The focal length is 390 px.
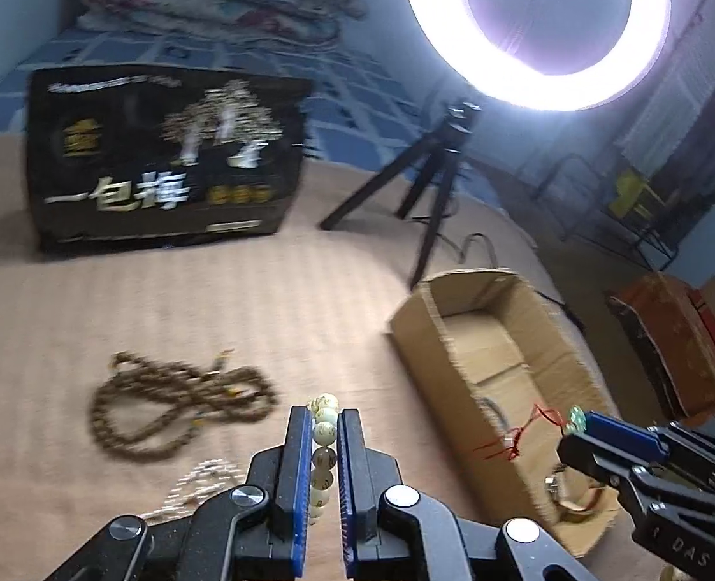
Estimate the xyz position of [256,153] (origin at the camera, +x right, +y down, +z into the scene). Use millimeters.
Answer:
(-82, -116, 309)

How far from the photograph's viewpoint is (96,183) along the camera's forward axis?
23.6cm

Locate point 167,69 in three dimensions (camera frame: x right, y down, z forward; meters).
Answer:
(-0.131, -0.164, 0.228)

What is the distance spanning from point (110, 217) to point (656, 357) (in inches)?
73.68

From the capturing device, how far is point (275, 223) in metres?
0.37

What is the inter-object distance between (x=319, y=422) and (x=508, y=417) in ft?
0.94

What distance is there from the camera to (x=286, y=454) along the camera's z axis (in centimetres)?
9.1

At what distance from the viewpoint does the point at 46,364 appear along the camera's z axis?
0.20 meters

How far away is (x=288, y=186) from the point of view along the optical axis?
33.9cm

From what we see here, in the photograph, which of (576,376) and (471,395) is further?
(576,376)

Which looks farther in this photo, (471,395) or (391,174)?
(391,174)

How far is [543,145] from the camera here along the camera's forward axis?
1994 millimetres

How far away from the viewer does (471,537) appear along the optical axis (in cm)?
6.9

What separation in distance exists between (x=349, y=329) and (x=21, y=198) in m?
0.34

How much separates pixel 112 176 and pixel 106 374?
14.4cm

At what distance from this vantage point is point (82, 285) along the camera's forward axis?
0.25 meters

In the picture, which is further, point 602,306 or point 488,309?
point 602,306
